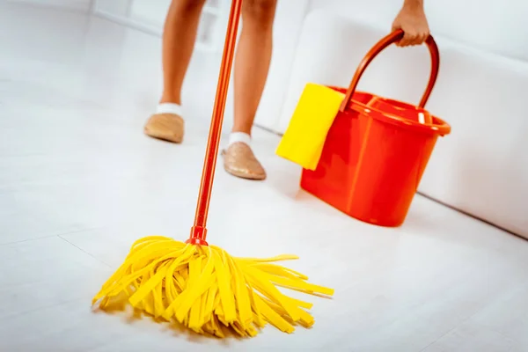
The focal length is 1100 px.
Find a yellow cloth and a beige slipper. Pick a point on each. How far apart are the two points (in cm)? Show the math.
Yellow cloth: pixel (310, 126), depth ≈ 251.2 cm
Beige slipper: pixel (242, 162), depth ≈ 256.9 cm
Difference across the image ≈ 17.5 cm
Depth difference = 256.9 - 251.2 = 5.7 cm
Straight-line distance = sqrt(difference across the image^2 + depth difference^2) = sqrt(17.5^2 + 5.7^2) = 18.4 cm
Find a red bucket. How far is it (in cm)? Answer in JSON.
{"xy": [377, 150], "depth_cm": 244.6}
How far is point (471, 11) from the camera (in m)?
2.877
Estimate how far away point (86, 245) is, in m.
1.966
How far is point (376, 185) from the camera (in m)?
2.465
